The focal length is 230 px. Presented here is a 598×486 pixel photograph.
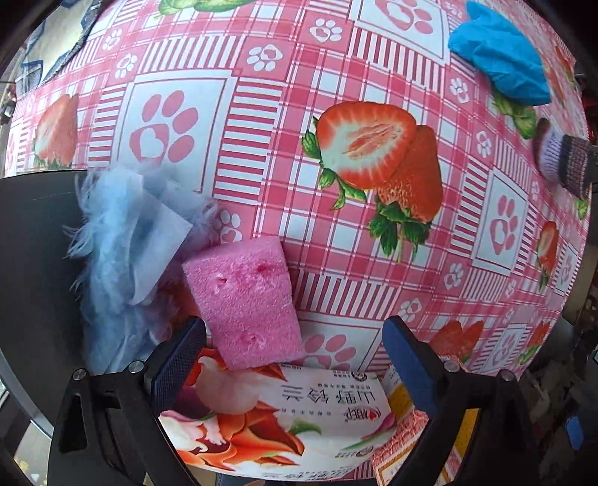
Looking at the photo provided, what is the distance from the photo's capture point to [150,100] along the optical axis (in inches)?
3.45

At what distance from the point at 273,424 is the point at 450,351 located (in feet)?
0.534

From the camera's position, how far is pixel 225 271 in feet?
0.322

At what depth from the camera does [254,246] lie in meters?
0.102

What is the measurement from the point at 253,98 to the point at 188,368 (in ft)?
0.430

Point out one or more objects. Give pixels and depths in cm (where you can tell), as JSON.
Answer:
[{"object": "tissue pack", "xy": [277, 419], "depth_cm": 9.7}, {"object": "strawberry-print tablecloth", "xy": [262, 123], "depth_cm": 9.8}, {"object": "pink carton", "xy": [404, 441]}, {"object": "pink sponge", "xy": [245, 299], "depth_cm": 10.4}, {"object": "storage box", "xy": [34, 243]}, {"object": "purple knitted roll", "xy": [561, 157]}]

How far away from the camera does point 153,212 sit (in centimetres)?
8.2

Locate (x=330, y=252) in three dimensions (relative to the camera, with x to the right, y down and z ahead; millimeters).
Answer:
(19, -2, 121)

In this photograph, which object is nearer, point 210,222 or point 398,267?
point 210,222

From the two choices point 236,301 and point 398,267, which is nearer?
point 236,301

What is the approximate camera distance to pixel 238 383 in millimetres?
113

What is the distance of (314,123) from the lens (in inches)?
3.89

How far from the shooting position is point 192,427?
0.268ft

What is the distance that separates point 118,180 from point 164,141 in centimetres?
4.0

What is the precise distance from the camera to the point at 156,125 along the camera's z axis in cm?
9.3

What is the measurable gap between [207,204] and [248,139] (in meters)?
0.038

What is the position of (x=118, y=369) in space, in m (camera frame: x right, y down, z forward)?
(-0.100, 0.065, 0.091)
